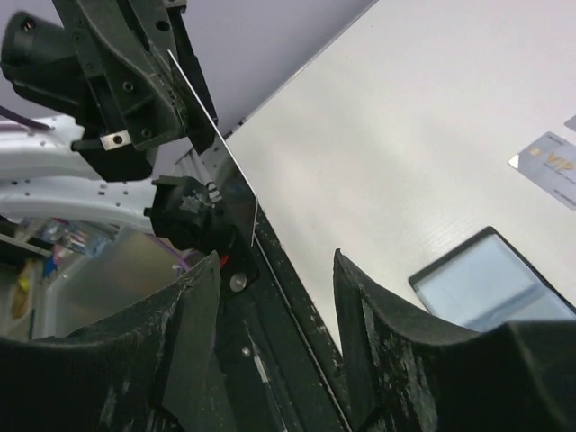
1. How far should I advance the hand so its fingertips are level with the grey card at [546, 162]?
19.8 cm
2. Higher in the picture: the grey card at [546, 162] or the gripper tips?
the grey card at [546, 162]
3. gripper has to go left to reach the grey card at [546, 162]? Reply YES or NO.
NO
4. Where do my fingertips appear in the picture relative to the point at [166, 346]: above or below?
above
